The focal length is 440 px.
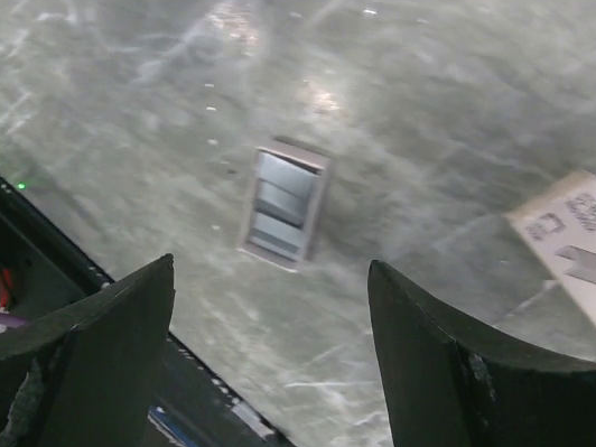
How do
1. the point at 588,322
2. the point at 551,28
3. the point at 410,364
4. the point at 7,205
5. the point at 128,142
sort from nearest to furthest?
the point at 410,364 → the point at 551,28 → the point at 588,322 → the point at 128,142 → the point at 7,205

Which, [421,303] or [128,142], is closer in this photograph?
[421,303]

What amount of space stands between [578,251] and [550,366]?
4.51 inches

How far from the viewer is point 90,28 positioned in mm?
209

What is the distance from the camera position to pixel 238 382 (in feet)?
0.856

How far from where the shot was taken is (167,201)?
0.756 ft

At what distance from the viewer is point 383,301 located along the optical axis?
0.125 metres

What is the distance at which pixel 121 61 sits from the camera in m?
0.209

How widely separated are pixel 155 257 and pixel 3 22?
14.8cm

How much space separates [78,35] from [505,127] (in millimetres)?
200

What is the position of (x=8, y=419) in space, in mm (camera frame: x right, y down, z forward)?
(-41, 28, 61)

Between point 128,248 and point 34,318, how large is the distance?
105 mm

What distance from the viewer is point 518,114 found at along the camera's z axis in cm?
16.1

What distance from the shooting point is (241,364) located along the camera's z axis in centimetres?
25.4

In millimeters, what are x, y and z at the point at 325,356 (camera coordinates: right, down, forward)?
(14, 69, 232)

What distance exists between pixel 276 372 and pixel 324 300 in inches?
2.31

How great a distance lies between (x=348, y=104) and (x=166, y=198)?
0.109 metres

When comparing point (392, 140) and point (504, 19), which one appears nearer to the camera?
point (504, 19)

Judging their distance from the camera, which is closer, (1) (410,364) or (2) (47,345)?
(2) (47,345)

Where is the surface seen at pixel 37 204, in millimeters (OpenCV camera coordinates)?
(-162, -12, 267)

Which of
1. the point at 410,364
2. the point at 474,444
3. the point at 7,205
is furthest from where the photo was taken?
the point at 7,205

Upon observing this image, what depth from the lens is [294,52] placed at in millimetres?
180

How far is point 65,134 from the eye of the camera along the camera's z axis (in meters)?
0.238
